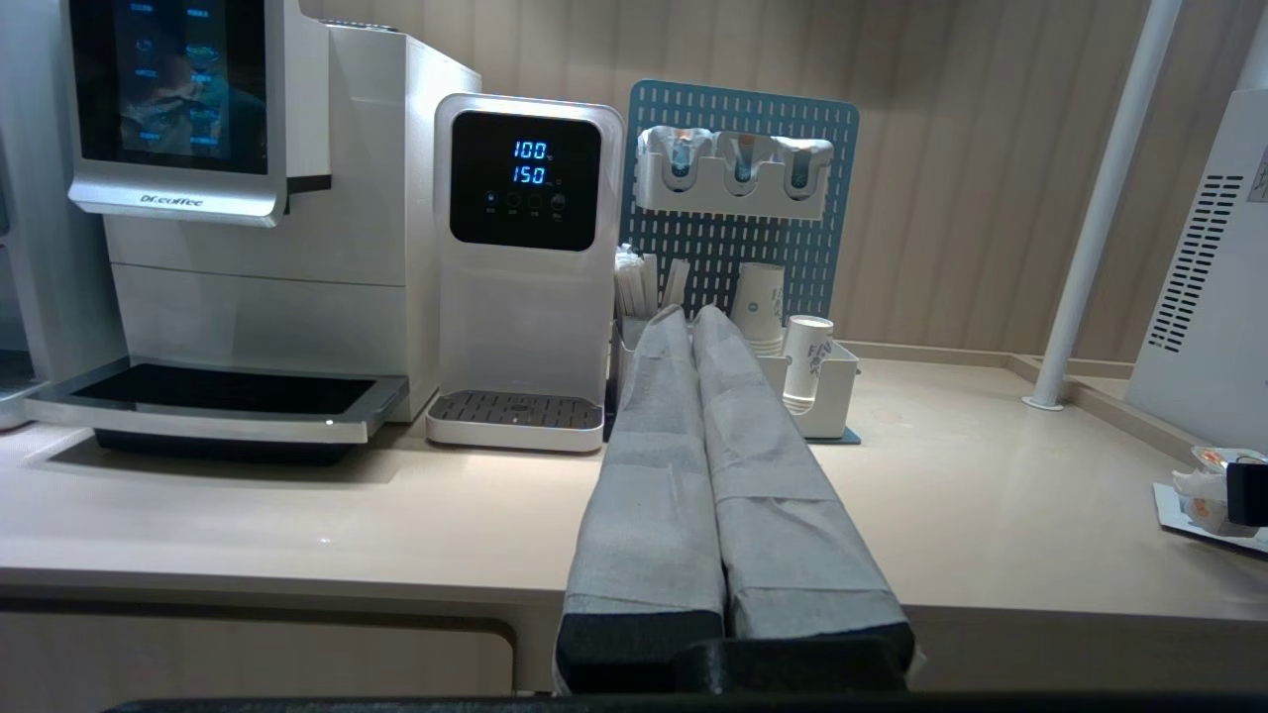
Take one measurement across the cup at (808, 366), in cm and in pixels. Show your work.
Physical size ≈ 10.8 cm
Endpoints: (808, 316), (808, 408)
Apparent size = 408 - 316 = 92 px
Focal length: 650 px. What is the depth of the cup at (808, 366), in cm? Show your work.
Depth = focal length × physical size / apparent size = 650 × 10.8 / 92 = 76.3 cm
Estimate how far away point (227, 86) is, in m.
0.507
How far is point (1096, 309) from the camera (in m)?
1.178
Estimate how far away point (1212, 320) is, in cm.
84.1
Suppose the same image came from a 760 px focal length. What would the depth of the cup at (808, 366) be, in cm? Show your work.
Depth = focal length × physical size / apparent size = 760 × 10.8 / 92 = 89.2 cm
